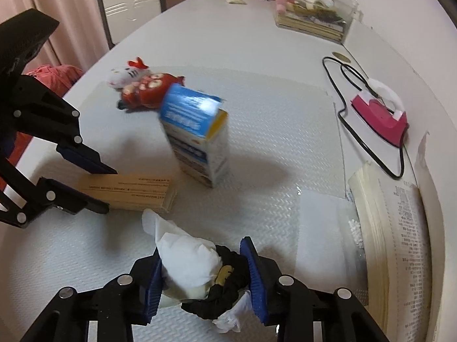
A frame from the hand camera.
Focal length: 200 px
Which is the far one, the box at (x=193, y=119) or the white cat plush at (x=124, y=77)? -> Probably the white cat plush.
The box at (x=193, y=119) less wide than 2.2cm? Return a boolean. -> False
At what distance from the camera does the red figurine at (x=147, y=93) appear? -> About 18.9cm.
